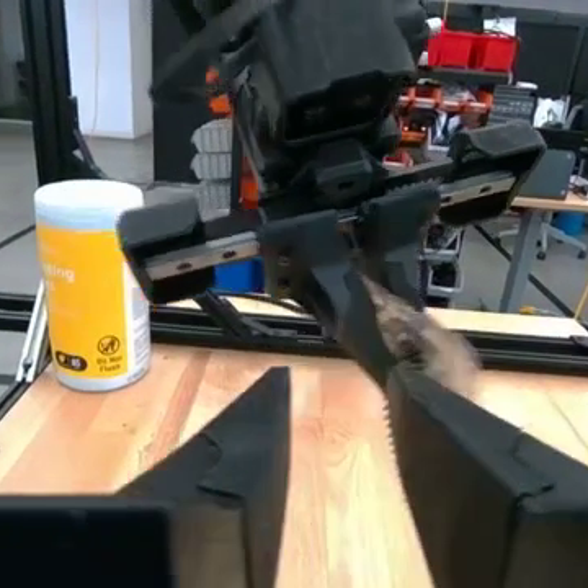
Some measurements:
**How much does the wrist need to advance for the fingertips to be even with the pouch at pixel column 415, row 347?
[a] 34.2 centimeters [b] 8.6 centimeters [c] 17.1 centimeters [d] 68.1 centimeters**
b

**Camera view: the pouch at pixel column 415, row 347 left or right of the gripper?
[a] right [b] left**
a

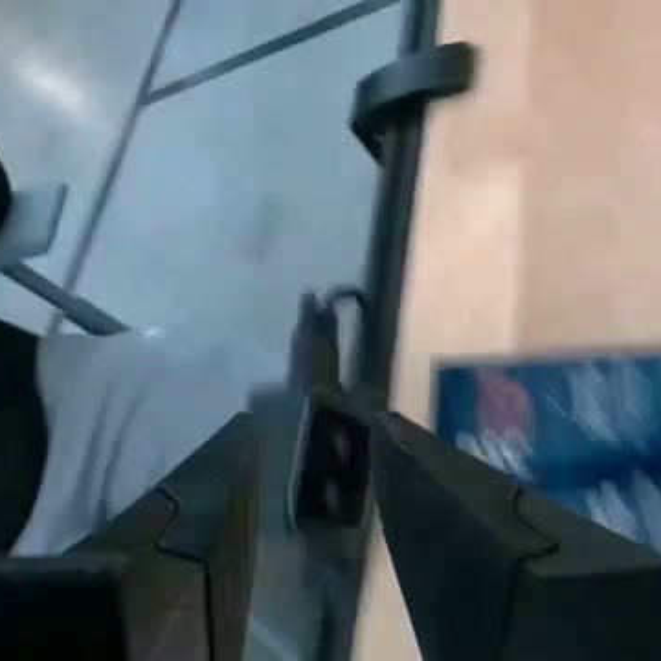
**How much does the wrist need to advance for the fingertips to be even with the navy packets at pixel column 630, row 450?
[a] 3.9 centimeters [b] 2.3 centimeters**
a

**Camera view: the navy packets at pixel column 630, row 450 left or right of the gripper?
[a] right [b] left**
a

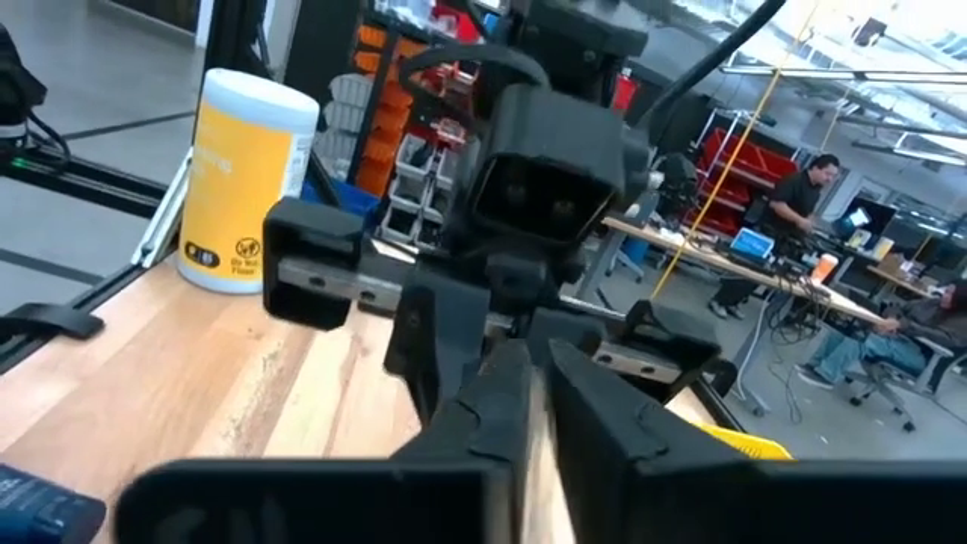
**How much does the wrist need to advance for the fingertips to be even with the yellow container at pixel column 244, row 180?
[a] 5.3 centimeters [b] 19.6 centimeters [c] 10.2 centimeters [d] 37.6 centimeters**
d

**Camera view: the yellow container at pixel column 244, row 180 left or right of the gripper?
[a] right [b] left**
b

